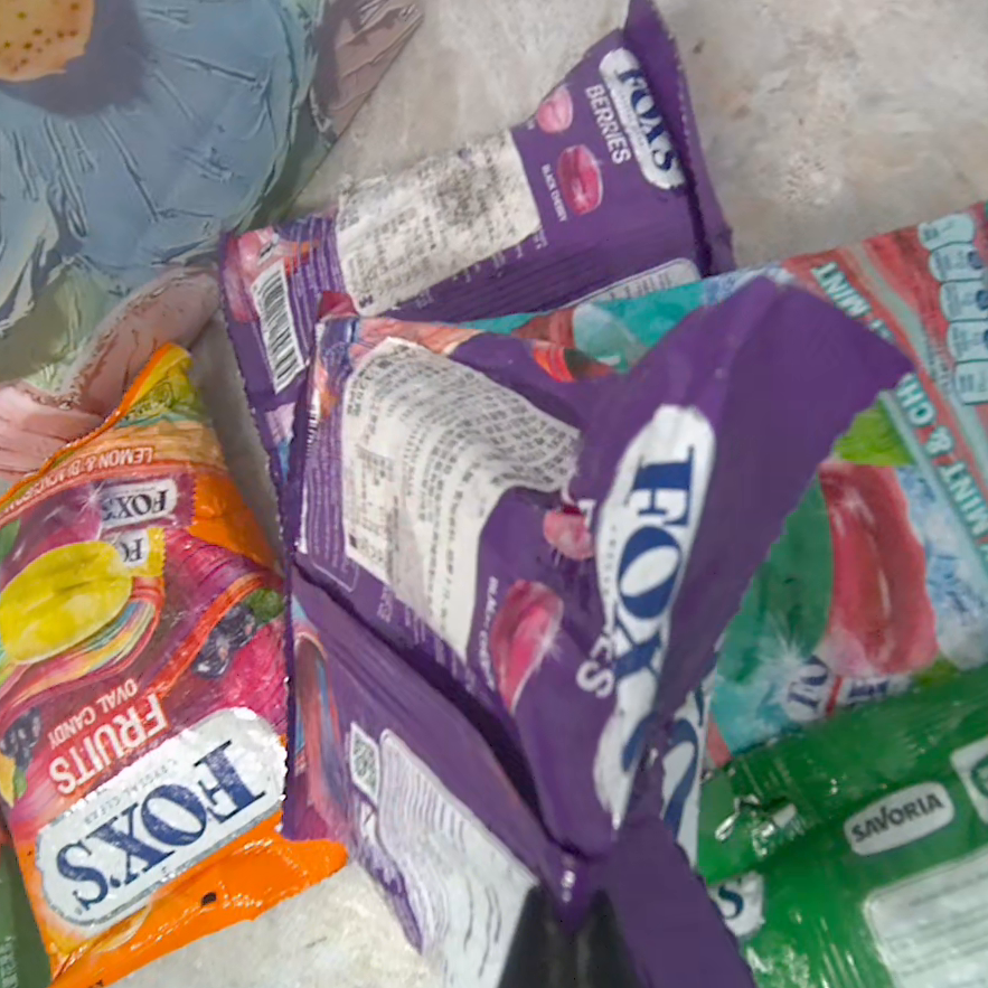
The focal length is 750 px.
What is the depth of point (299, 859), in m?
0.232
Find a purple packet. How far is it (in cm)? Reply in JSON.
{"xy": [572, 207], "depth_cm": 20.0}
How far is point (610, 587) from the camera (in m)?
0.082
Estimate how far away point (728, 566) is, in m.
0.084
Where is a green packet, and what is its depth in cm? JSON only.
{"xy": [937, 859], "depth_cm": 15.3}
